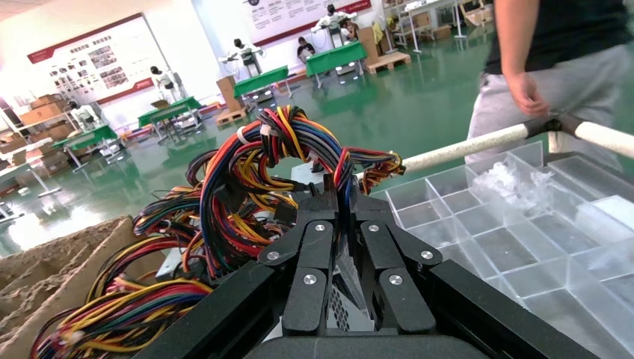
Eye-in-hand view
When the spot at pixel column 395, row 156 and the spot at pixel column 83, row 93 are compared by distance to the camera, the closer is the spot at pixel column 395, row 156.
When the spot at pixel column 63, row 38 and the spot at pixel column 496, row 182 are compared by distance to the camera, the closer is the spot at pixel column 496, row 182.
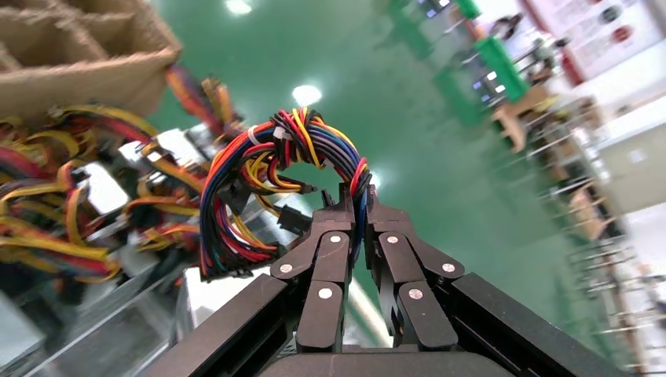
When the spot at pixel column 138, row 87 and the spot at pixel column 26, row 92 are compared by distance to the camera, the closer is the spot at pixel column 26, row 92.
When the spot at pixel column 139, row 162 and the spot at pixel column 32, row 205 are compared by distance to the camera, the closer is the spot at pixel column 32, row 205.
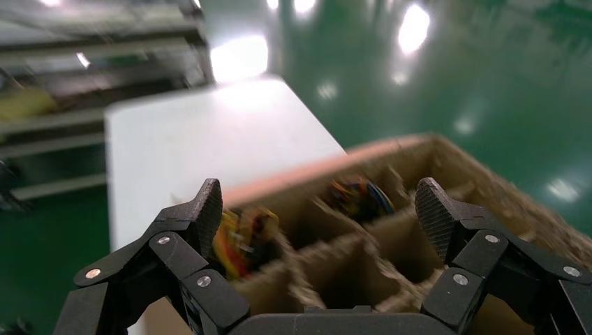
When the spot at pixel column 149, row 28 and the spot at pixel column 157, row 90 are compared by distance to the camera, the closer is the spot at pixel column 149, row 28.
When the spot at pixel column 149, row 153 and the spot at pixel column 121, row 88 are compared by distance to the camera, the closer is the spot at pixel column 149, row 153.
